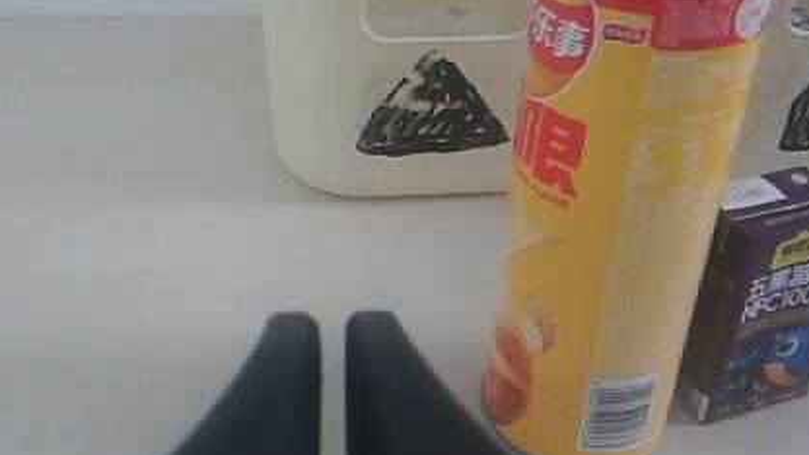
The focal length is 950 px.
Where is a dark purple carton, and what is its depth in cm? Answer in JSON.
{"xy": [788, 226], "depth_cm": 30.5}
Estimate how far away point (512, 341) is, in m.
0.321
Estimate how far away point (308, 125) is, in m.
0.462
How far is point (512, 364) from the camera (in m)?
0.326
